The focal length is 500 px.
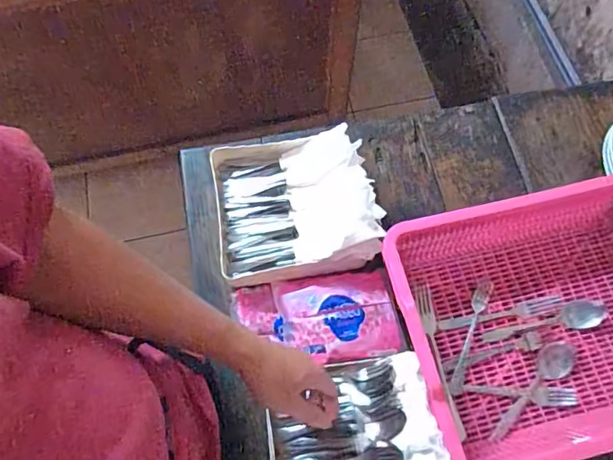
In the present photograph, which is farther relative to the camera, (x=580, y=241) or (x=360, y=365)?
(x=580, y=241)

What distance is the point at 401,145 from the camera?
0.834 metres

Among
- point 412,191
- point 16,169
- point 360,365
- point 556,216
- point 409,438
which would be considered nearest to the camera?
point 16,169

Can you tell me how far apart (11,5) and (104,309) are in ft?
2.538

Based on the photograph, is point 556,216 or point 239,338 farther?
point 556,216

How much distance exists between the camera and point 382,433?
617mm

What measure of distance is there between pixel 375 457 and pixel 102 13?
917mm

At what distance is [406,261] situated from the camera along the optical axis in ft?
2.390

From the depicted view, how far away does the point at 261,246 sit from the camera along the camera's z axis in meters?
0.736

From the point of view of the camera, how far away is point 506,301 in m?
0.716

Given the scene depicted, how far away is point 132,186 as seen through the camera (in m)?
1.483

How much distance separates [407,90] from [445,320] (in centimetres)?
123.0

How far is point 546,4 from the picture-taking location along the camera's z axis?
61.57 inches

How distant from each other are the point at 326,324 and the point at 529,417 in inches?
11.40

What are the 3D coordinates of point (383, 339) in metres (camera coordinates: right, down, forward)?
(0.104, 0.147, 0.682)

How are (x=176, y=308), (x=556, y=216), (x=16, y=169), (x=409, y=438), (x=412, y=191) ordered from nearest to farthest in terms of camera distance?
(x=16, y=169)
(x=176, y=308)
(x=409, y=438)
(x=556, y=216)
(x=412, y=191)

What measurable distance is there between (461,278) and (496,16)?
1.347 meters

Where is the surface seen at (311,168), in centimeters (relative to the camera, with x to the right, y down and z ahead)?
(0.8, -9.5, 75.3)

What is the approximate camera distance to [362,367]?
65.7 cm

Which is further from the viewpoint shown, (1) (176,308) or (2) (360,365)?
(2) (360,365)

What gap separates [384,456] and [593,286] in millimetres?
384

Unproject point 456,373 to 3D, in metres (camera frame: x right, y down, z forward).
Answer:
(0.202, 0.191, 0.683)

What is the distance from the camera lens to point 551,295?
72.5 cm
